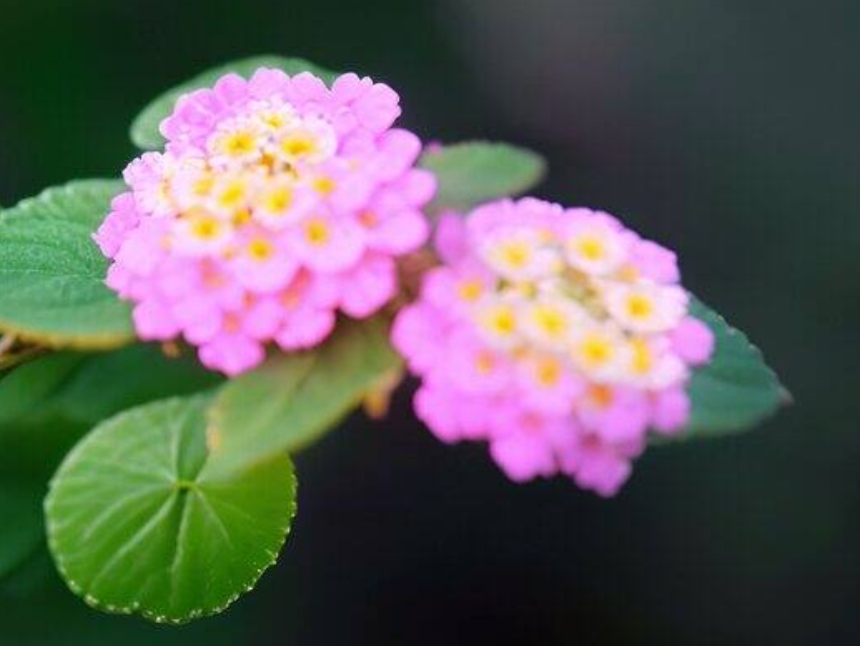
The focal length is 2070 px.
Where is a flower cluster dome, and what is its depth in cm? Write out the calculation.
Pixel: (268, 215)
Edges: (128, 298), (408, 132)
Span in pixels = sqrt((408 - 128)^2 + (298 - 132)^2) = 326 px
Real span: about 2.8 cm
Distance from the camera = focal length * real span / span in pixels = 2070 * 2.8 / 326 = 17.8 cm
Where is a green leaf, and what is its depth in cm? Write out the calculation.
Pixel: (165, 515)
Edges: (45, 508), (288, 525)
Span in pixels = sqrt((288 - 45)^2 + (525 - 508)^2) = 244 px
Real span: about 2.4 cm
Distance from the camera = focal length * real span / span in pixels = 2070 * 2.4 / 244 = 20.4 cm
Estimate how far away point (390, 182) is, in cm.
18.0
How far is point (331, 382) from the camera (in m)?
0.174
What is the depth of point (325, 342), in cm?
17.9
